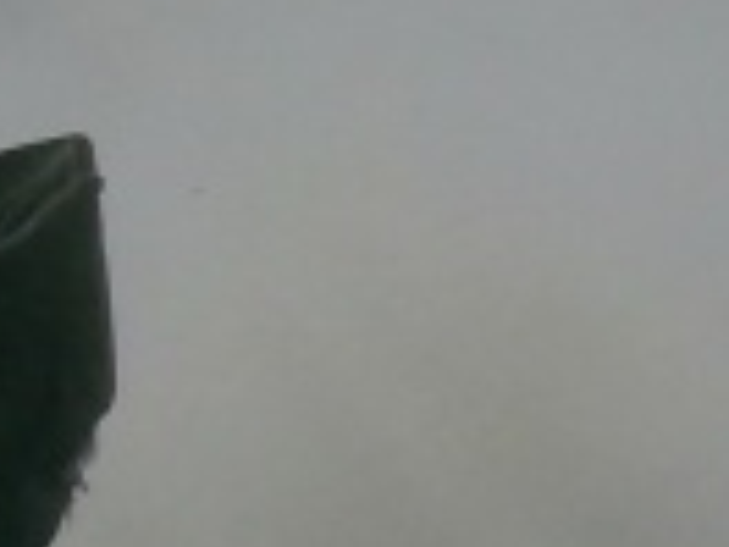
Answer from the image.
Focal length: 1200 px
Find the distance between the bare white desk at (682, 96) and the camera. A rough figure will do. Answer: 31 centimetres
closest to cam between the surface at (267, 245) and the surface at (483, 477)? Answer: the surface at (483, 477)
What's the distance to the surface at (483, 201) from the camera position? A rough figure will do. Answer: 29 centimetres
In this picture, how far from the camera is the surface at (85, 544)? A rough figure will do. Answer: 24 centimetres
